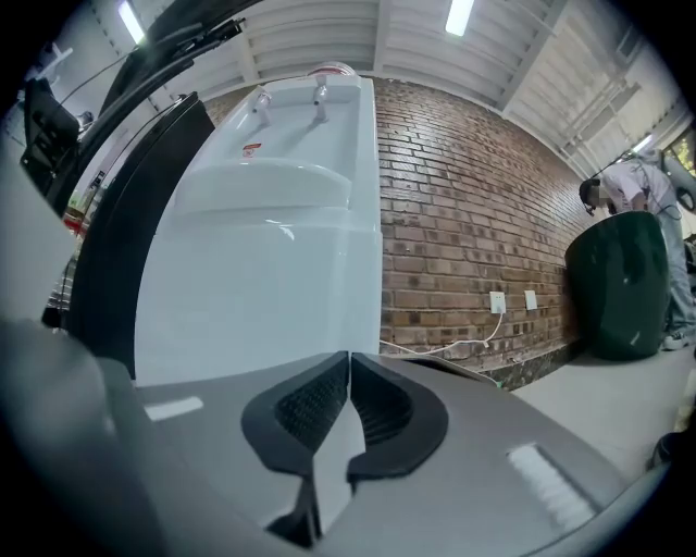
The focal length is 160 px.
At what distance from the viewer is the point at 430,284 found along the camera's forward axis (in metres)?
0.530

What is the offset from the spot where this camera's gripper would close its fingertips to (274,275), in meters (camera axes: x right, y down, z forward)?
(-0.056, -0.051, 0.024)

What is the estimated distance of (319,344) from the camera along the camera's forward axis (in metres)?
0.126

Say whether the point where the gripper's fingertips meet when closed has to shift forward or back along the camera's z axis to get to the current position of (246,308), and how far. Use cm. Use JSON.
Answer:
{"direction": "forward", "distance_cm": 2.4}

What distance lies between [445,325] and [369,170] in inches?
21.28

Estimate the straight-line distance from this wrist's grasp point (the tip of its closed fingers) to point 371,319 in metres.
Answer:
0.033

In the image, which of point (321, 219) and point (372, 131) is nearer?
point (321, 219)

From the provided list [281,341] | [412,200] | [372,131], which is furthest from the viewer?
[412,200]

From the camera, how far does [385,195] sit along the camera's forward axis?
0.610 m

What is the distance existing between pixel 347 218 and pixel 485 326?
26.48 inches

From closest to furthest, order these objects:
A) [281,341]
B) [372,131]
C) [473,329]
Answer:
[281,341] → [372,131] → [473,329]

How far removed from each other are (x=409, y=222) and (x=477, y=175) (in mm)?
586

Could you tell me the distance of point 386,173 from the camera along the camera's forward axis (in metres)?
0.639

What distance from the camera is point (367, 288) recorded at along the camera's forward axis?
12.3cm

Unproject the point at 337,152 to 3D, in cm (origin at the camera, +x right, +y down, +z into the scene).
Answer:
(-1.5, -16.5, 19.4)

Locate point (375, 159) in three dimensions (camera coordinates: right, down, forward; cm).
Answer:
(3.0, -12.7, 16.0)

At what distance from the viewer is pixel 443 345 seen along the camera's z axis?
1.576 feet

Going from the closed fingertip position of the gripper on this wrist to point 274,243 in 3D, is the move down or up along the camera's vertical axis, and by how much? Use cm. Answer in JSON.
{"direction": "up", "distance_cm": 7.9}

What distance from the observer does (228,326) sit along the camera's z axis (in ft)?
0.416

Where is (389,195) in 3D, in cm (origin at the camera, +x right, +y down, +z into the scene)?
(16.4, -31.5, 61.1)

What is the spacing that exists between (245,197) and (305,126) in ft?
0.653

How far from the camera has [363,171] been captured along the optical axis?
0.504 ft

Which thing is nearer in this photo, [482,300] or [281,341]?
[281,341]

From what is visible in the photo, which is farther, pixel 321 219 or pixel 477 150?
pixel 477 150

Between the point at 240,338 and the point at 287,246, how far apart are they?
9.3cm

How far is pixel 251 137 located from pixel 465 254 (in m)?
0.739

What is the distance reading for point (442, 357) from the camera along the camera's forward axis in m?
0.469
